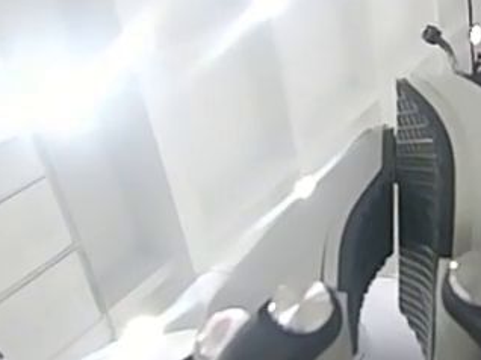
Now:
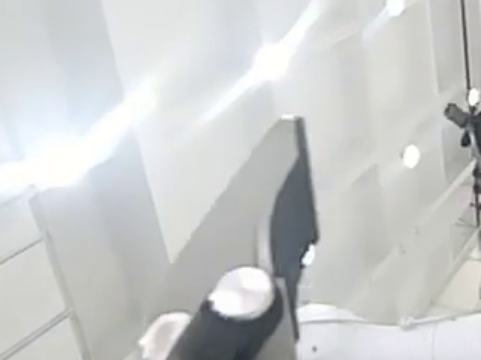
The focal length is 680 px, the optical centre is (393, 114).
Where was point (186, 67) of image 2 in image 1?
[185, 4]
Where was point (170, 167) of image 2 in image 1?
[172, 106]
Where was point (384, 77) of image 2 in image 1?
[387, 15]
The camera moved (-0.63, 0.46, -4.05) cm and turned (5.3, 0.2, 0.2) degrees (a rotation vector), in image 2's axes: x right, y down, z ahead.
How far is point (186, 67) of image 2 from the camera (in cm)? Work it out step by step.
Match in image 1: (185, 4)
Lens distortion: small
With the camera's turn undone = (185, 4) rotated by (-5.3, -0.2, -0.2) degrees = (184, 68)
Parallax in x = 184 - 186 = -2 px, too small to triangulate
Estimated depth ≈ 535.1 cm
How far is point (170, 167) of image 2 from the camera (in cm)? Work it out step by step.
Match in image 1: (172, 106)
Lens distortion: small
With the camera's turn undone = (172, 106) rotated by (-5.3, -0.2, -0.2) degrees = (169, 170)
Parallax in y = 170 - 167 = 3 px, too small to triangulate
Estimated depth ≈ 531.4 cm
